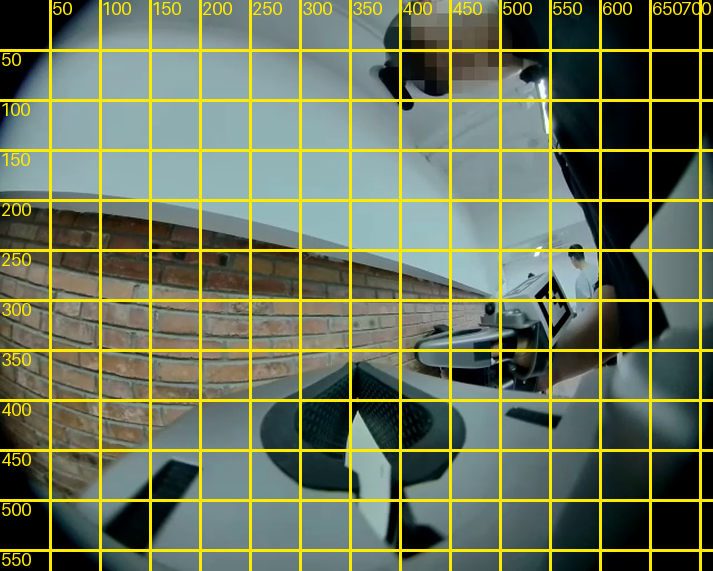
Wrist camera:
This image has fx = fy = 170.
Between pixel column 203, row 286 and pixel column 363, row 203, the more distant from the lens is pixel column 363, row 203.
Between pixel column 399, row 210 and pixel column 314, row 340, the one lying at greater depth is pixel column 399, row 210.
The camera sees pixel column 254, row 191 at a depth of 33.5 cm.
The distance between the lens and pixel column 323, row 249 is 49.7 cm.
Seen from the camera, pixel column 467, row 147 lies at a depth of 151.4 cm.
